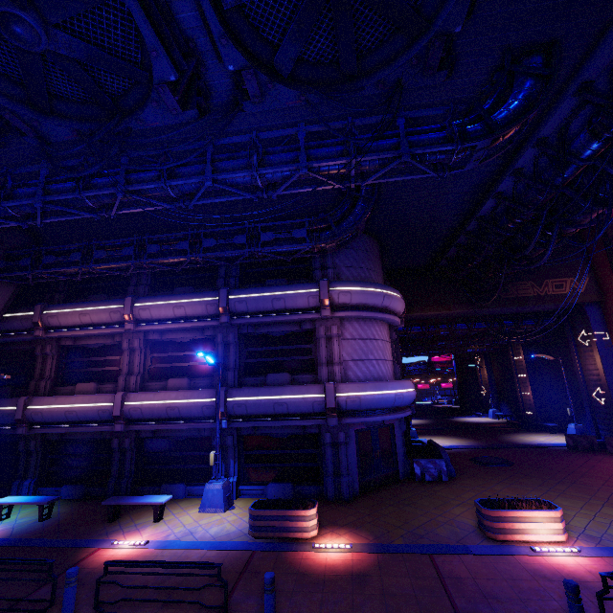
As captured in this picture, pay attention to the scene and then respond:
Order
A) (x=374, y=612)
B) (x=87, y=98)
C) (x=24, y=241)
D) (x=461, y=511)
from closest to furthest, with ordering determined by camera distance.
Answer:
(x=374, y=612)
(x=87, y=98)
(x=461, y=511)
(x=24, y=241)

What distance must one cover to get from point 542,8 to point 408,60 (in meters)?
3.37

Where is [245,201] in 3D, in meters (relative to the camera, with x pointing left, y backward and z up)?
(2.70, -13.62, 4.66)

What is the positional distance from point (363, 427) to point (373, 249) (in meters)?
9.11

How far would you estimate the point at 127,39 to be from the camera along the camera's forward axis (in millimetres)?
6621

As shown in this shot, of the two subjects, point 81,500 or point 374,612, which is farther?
point 81,500

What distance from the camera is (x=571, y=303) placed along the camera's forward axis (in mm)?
20875

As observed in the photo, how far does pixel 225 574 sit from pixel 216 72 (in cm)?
1311

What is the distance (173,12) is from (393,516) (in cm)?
1571

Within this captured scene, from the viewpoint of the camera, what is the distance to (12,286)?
49.0 ft

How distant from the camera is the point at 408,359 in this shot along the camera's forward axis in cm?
5566

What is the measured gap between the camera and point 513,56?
7.92 m

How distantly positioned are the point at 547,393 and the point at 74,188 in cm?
3496

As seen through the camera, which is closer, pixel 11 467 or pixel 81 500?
pixel 81 500

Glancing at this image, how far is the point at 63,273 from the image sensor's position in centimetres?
1400

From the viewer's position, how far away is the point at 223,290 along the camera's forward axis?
48.2 feet

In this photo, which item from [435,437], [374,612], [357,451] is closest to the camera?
[374,612]

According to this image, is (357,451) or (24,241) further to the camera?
(24,241)

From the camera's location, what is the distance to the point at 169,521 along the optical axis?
37.3 ft

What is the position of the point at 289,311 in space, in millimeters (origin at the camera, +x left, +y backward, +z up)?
(798, -14594, -251)

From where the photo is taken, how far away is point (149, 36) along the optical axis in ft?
19.8

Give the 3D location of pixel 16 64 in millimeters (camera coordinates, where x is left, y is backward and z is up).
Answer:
(6602, -6984, 5511)

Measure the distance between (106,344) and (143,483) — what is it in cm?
719
